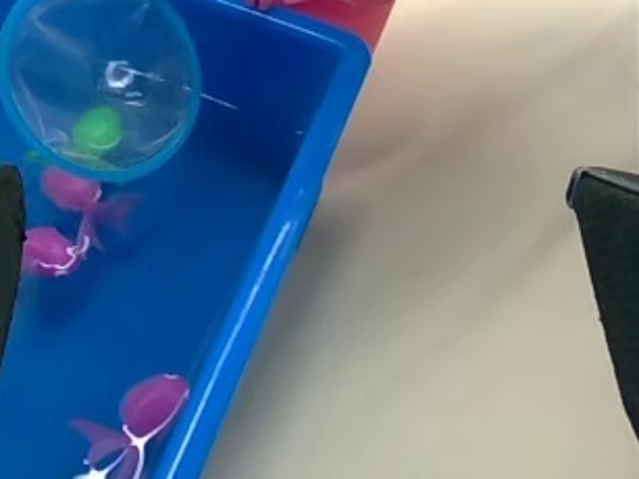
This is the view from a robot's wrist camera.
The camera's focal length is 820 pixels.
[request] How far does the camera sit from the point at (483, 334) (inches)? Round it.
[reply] 13in.
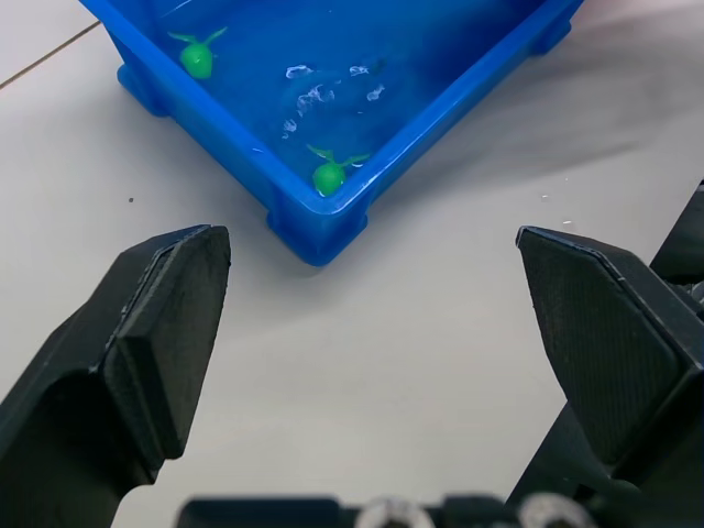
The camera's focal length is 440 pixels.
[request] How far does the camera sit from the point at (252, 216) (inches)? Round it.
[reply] 10in.
